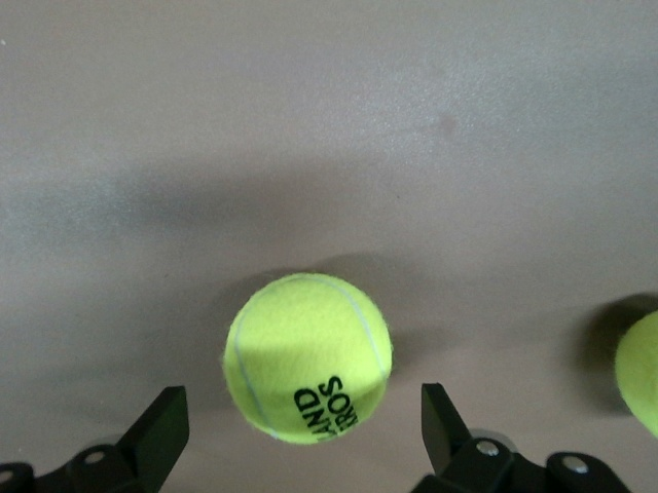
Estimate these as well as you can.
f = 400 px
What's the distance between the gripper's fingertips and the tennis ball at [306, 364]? Estimated at 38 mm.
